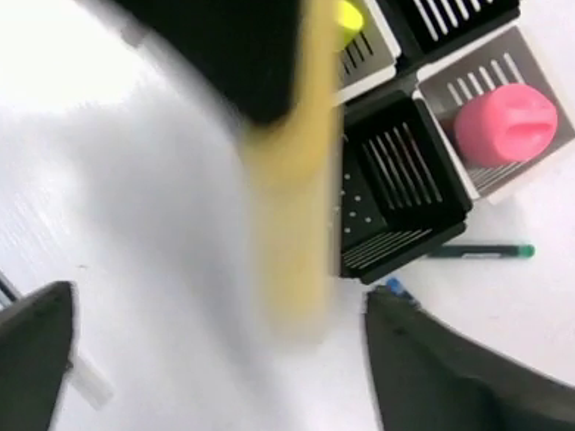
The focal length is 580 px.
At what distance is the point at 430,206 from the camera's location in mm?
353

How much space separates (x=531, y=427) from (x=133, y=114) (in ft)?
1.17

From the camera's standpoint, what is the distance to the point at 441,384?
9.5cm

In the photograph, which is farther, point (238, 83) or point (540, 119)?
point (540, 119)

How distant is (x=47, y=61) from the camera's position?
37.3 centimetres

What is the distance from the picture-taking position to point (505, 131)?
1.011 feet

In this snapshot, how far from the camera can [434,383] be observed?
0.322 feet

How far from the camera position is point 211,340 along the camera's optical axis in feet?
1.27

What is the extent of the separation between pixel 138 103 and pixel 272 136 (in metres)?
0.28

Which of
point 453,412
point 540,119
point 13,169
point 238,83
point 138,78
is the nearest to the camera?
point 453,412

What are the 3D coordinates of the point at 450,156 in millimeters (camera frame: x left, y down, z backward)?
(-88, -32, -322)

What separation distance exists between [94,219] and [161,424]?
0.469ft

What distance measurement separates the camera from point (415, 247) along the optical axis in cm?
31.6

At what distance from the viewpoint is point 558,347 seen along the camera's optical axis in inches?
17.96

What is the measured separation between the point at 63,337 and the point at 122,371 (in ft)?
0.82

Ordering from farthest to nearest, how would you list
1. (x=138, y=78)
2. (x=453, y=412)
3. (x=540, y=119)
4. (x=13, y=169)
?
(x=138, y=78) > (x=13, y=169) > (x=540, y=119) > (x=453, y=412)

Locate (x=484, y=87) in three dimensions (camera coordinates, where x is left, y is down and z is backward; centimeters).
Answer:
(-12.9, -8.4, -39.1)

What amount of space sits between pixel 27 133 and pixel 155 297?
0.14 metres

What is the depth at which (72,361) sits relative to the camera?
0.36 metres

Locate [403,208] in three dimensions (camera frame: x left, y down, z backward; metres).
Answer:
(-0.075, -0.005, -0.386)

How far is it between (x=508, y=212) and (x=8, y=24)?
383 millimetres

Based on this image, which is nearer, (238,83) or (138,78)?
(238,83)

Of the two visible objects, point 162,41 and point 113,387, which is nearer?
point 162,41
